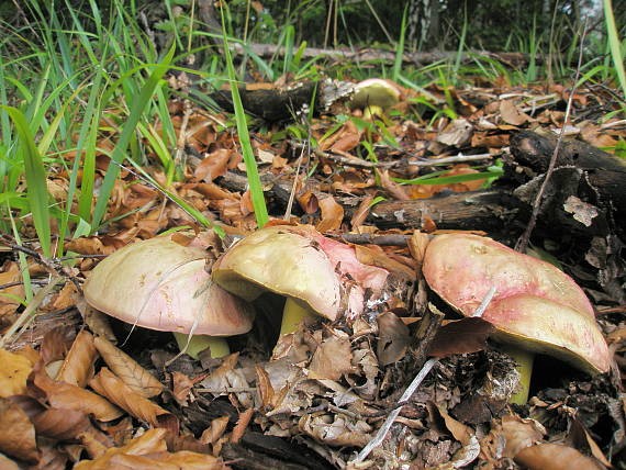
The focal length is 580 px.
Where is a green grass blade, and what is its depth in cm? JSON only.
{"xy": [244, 140], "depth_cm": 44.3}
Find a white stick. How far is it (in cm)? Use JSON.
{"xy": [395, 412], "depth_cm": 32.3}
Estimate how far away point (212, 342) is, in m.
0.381
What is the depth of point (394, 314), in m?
0.368
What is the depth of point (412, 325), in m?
0.366
